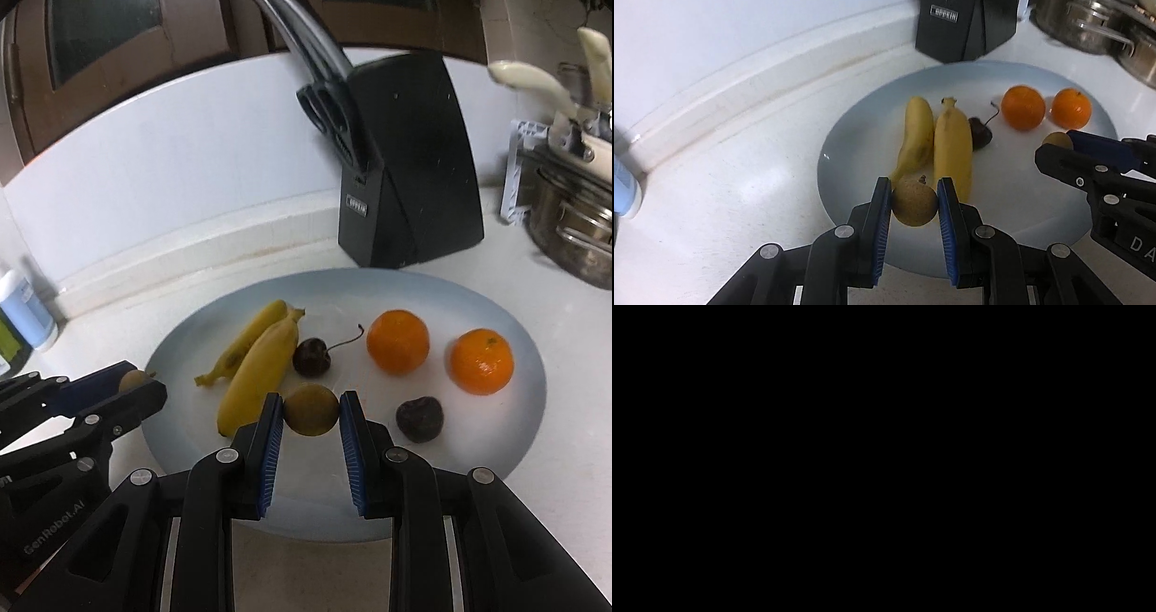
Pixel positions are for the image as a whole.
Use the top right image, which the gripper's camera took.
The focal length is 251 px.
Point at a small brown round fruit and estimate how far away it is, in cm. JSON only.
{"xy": [914, 205], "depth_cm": 11.5}
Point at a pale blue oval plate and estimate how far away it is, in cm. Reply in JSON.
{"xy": [851, 154], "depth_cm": 20.8}
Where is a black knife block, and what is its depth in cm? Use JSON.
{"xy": [968, 3], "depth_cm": 27.0}
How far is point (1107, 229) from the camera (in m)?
0.063
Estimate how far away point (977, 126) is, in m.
0.215
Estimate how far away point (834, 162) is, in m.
0.193
